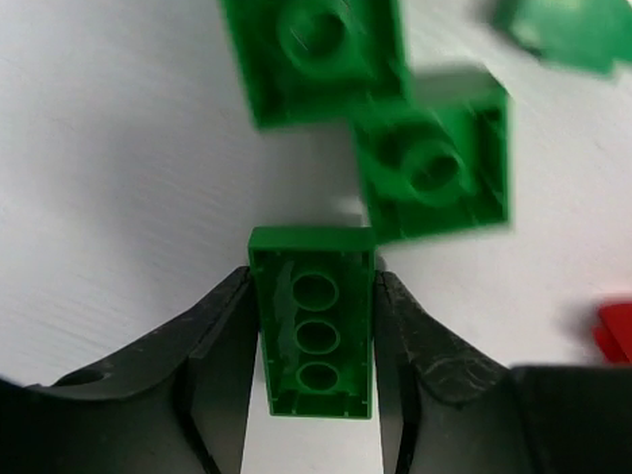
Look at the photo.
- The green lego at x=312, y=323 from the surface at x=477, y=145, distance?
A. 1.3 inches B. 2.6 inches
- B
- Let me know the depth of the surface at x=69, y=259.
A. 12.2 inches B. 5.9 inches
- B
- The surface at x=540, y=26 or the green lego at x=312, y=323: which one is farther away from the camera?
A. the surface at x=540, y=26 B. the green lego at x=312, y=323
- B
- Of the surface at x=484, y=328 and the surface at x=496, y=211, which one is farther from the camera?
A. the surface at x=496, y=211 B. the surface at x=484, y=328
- B
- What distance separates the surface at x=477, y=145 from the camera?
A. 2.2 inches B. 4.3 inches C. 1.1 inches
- B
